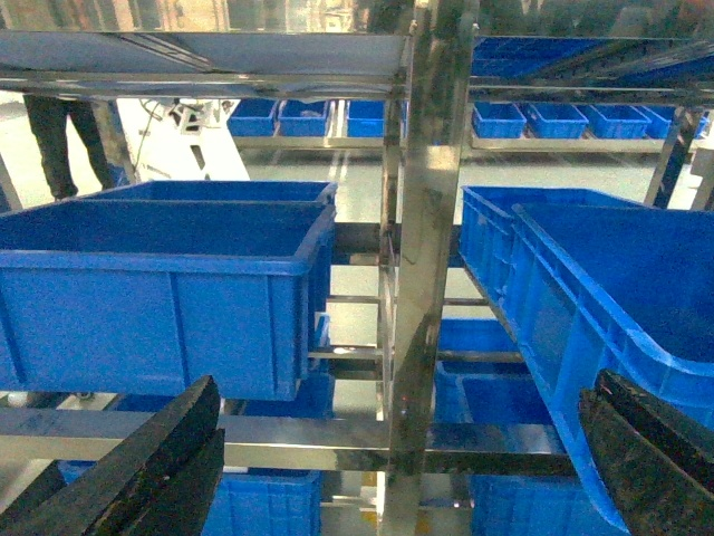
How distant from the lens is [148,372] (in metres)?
0.51

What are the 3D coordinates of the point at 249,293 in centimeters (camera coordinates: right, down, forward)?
(-12.0, 1.5, 46.2)

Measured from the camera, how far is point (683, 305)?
2.367 ft

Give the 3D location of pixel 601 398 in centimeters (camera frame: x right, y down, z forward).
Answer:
(5.0, 2.6, 9.6)

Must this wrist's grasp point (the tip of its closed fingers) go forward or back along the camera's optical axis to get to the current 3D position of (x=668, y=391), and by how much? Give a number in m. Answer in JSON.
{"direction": "forward", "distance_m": 0.202}

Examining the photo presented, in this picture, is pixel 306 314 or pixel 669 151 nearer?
pixel 306 314

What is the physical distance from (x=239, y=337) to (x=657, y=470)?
446mm

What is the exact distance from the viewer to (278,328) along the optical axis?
483 millimetres

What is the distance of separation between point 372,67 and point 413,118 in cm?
25.4

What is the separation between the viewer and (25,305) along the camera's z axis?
0.48m

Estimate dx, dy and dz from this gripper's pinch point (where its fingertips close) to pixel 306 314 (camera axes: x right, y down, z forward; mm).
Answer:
(-76, 17, 404)

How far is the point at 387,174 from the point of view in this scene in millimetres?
1064

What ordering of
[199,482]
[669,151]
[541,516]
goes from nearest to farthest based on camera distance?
[199,482]
[541,516]
[669,151]

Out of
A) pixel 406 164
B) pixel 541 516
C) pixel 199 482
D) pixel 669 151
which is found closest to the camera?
pixel 199 482

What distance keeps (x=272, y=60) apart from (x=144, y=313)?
293 mm

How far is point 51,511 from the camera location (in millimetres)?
62

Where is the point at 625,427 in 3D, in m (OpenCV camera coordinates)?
(0.050, 0.029, 0.087)

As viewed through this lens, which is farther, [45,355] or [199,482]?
[45,355]

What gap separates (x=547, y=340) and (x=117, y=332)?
0.48m

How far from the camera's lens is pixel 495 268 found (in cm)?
79.6

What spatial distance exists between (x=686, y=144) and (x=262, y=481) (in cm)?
111.5

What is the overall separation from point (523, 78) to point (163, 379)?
0.64 m

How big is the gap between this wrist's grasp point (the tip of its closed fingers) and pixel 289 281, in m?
0.37

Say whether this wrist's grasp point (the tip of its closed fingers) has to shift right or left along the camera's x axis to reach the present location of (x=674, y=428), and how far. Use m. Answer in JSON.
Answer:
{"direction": "right", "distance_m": 0.044}

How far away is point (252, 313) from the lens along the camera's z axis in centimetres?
47.0

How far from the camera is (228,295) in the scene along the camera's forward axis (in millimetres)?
464

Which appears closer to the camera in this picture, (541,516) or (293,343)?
(293,343)
